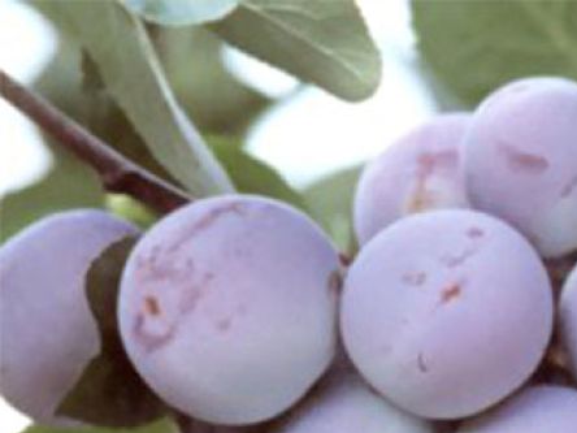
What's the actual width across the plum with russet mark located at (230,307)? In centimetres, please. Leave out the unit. 3.1
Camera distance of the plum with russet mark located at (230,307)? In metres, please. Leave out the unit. 0.467
